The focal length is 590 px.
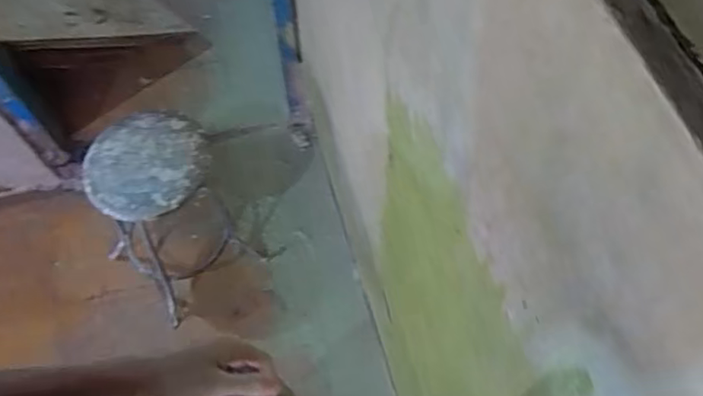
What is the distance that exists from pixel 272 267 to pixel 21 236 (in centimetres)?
74.2

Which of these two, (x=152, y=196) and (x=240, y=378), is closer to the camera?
(x=240, y=378)

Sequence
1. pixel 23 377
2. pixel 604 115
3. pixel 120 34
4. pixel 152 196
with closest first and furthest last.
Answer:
pixel 604 115, pixel 23 377, pixel 152 196, pixel 120 34

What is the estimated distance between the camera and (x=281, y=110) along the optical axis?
183.8cm

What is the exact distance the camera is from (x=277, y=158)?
1.919 m

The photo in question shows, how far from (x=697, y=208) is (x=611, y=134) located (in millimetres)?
59

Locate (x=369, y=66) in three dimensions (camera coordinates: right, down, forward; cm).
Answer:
(4.7, -34.6, 154.3)

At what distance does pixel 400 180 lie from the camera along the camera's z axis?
77.8 cm

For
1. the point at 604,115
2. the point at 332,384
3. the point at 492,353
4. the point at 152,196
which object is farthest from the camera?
the point at 332,384

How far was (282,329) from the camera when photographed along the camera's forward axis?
63.50 inches

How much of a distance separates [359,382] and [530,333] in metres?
1.138

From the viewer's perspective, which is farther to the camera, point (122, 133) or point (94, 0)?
point (94, 0)

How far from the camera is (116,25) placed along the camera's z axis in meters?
1.739

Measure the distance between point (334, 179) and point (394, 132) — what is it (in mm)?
976

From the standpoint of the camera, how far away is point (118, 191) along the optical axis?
1.267m

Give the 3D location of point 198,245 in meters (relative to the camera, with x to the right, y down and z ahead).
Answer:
(-0.436, 0.135, 1.665)

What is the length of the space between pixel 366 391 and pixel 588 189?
4.232 ft

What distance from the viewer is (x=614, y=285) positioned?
0.324 meters

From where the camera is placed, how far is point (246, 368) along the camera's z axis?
0.585m

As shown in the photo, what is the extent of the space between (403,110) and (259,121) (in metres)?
1.263

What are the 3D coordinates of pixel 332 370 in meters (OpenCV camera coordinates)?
(-0.051, 0.456, 1.547)

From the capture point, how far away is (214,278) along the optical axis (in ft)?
5.366

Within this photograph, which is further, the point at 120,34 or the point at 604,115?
the point at 120,34
